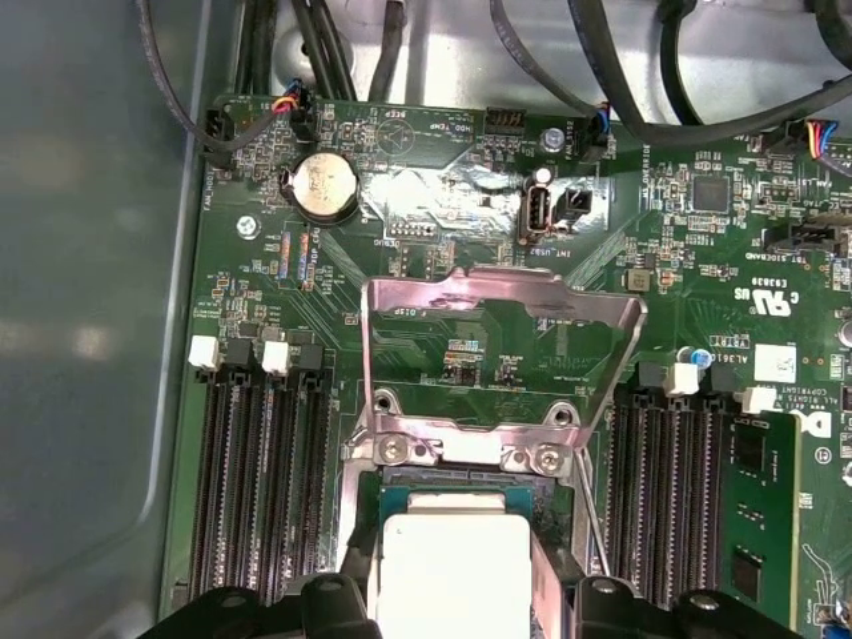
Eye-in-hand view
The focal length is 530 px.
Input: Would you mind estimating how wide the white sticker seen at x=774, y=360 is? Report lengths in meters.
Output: 0.013 meters
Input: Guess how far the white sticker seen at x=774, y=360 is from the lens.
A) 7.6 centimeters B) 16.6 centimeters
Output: B
